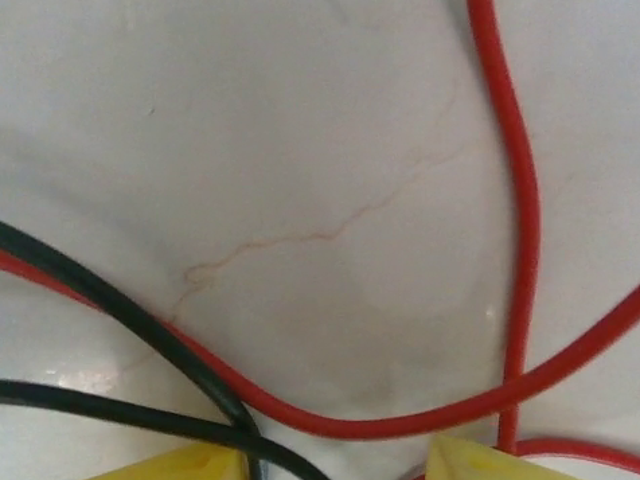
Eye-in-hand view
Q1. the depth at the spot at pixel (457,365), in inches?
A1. 3.5 in.

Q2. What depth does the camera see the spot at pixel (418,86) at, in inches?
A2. 2.8 in.

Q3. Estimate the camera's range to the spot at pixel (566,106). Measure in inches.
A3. 2.9 in.

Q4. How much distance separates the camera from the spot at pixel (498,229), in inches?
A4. 3.2 in.

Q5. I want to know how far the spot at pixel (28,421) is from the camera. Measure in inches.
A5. 3.3 in.

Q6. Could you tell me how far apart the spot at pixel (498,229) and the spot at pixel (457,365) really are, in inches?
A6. 1.0 in.

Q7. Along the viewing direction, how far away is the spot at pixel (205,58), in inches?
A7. 2.7 in.

